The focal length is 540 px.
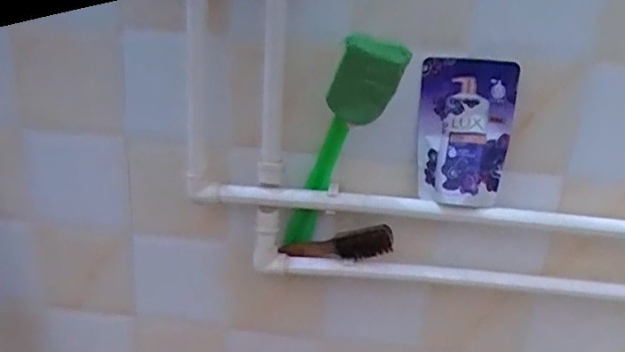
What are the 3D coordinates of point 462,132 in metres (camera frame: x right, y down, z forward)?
(0.191, -0.056, 0.690)

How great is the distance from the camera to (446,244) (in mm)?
707

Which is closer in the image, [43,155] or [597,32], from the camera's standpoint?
[597,32]

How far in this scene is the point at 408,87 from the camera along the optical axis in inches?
25.45

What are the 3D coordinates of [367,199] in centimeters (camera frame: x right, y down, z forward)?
(6.8, 2.9, 67.4)

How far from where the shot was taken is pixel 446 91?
0.688 metres

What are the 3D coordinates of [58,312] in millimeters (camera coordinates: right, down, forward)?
(-369, 198, 786)

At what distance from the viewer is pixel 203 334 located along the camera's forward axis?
0.800m

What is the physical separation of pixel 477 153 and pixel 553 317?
26.6cm

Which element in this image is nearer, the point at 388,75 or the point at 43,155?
the point at 388,75

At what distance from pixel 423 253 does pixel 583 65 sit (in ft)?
0.990

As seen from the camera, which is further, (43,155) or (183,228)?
(183,228)

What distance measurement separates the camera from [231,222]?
71.3 centimetres

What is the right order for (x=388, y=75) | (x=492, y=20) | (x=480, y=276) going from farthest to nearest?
(x=480, y=276) > (x=492, y=20) > (x=388, y=75)

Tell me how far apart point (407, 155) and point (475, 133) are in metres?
0.092

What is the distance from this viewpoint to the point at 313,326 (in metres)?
0.786

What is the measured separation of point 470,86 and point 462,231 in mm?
184

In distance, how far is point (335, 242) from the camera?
2.366 ft

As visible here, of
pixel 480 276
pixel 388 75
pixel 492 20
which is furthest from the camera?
pixel 480 276

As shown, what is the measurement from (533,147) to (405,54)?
22.6 cm

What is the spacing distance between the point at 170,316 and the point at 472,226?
0.444m

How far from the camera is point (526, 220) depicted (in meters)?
0.690

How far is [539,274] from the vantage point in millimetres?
719
